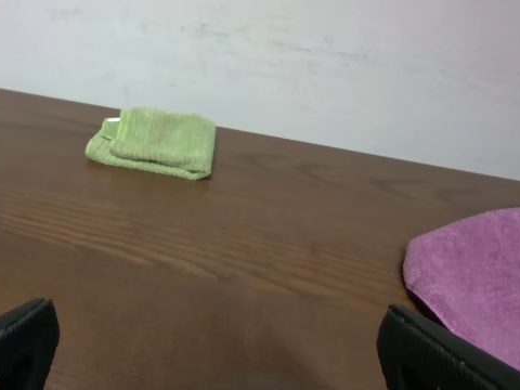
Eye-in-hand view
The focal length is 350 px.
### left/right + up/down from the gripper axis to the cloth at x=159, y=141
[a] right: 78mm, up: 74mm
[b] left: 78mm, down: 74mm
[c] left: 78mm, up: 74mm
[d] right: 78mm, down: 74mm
b

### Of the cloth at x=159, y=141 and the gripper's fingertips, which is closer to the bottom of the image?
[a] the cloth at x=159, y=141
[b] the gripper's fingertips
b

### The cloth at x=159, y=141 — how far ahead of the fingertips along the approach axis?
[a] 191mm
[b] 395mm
b

